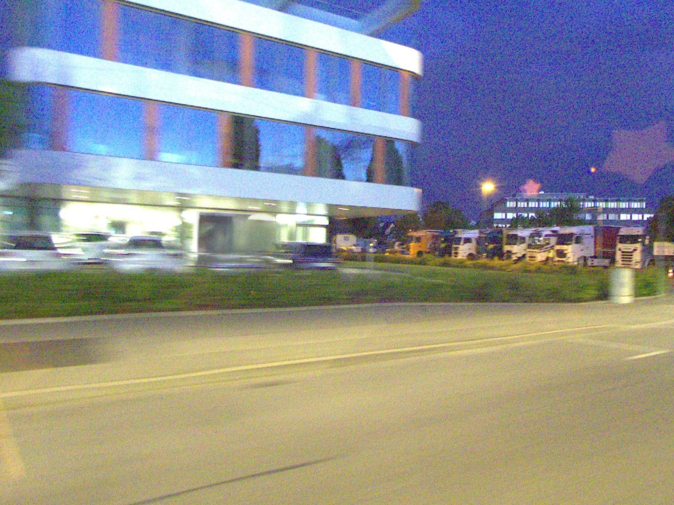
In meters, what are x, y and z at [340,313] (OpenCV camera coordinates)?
(0.09, 1.40, 11.07)

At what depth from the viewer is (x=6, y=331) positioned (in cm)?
813

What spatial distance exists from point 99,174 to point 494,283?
48.1ft

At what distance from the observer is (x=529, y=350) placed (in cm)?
811

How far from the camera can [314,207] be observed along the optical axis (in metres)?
24.4

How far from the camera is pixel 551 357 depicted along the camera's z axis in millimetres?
7545

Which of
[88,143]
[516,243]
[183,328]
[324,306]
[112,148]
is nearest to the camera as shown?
[183,328]

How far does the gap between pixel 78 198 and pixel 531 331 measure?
2178 centimetres

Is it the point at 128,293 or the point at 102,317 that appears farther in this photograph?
the point at 128,293

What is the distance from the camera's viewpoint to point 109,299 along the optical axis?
1035 cm

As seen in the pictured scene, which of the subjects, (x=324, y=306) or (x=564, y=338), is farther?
(x=324, y=306)

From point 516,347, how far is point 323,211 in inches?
761

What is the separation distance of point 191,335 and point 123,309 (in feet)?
8.45

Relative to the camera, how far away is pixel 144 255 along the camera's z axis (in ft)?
40.9

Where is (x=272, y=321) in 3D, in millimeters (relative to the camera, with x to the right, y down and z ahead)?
(-1361, 1402, 9832)

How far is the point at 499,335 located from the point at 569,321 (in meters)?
2.98

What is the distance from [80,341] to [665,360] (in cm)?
926

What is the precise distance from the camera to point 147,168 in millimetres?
18528

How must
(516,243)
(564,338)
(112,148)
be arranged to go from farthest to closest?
1. (516,243)
2. (112,148)
3. (564,338)

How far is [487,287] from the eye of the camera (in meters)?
14.5

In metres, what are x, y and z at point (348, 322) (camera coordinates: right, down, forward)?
(0.24, 1.43, 9.91)

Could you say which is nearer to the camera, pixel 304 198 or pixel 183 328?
pixel 183 328

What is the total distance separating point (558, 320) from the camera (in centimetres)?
1099
